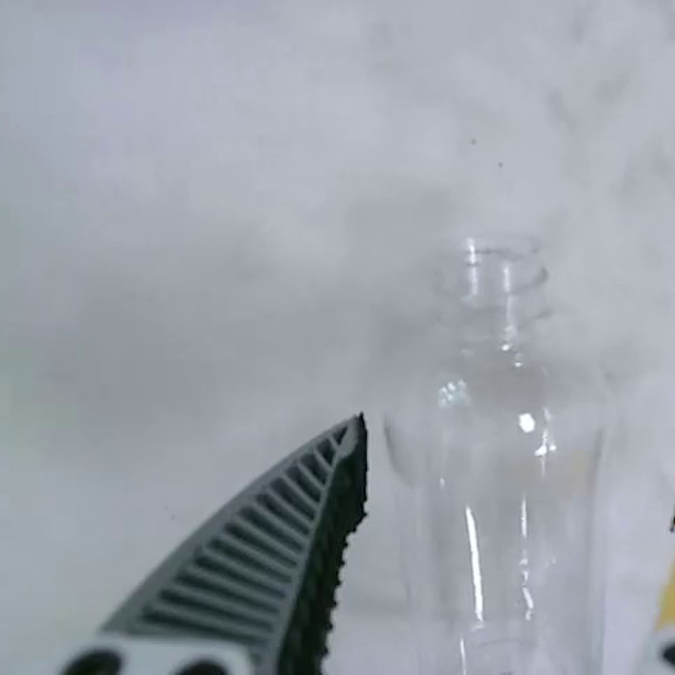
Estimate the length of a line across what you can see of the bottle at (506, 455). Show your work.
Real size ≈ 4.9 cm
Endpoints: (390, 455), (602, 455)
Size in the image = 602 - 390 = 212 px
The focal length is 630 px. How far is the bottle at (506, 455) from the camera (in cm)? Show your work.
Distance = focal length * real size / size in the image = 630 * 4.9 / 212 = 14.6 cm
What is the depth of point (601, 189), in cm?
12.4
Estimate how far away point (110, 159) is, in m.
0.12
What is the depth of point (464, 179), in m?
0.12
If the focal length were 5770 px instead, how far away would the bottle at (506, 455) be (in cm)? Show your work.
Distance = focal length * real size / size in the image = 5770 * 4.9 / 212 = 133.4 cm
